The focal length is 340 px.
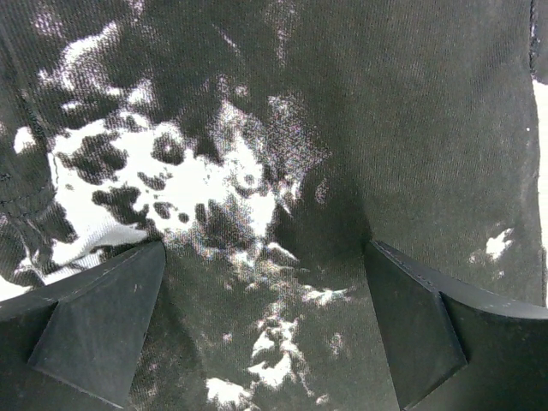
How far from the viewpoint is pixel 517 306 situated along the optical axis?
7.4cm

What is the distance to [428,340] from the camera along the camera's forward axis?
0.087m

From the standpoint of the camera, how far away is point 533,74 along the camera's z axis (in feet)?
0.489

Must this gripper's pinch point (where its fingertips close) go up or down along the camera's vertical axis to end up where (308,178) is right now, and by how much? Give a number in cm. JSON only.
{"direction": "up", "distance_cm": 3.0}

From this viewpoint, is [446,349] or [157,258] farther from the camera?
[157,258]

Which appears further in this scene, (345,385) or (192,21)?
(345,385)

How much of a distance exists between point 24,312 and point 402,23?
0.513ft

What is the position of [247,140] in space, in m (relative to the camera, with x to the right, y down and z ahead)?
(-0.012, -0.029, 0.139)

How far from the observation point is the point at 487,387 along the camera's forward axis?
66 mm

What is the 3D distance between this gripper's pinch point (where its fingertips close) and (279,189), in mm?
26

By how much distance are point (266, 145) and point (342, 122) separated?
0.034 m

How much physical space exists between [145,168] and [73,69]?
0.043 meters

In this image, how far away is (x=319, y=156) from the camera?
0.481 feet

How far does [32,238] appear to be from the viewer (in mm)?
143

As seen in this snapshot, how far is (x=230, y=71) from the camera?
129 millimetres

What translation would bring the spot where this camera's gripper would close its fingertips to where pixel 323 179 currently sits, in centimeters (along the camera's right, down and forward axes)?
(2.7, -3.0, 0.2)

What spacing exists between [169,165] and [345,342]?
5.46 inches

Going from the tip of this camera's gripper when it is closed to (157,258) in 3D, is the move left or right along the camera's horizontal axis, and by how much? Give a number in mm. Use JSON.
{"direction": "left", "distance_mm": 44}

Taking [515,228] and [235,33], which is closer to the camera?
[235,33]

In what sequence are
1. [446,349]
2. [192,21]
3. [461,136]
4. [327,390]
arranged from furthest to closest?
1. [327,390]
2. [461,136]
3. [192,21]
4. [446,349]

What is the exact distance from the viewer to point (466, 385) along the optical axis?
7.2 centimetres

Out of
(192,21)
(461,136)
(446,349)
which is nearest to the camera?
(446,349)

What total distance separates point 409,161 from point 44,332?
0.152 metres

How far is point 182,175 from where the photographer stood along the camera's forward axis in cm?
14.0

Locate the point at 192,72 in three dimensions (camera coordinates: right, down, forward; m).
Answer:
(-0.032, -0.052, 0.126)

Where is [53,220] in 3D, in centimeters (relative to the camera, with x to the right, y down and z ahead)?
(-9.5, 0.4, 14.1)

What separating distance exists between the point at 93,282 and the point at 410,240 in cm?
14.7
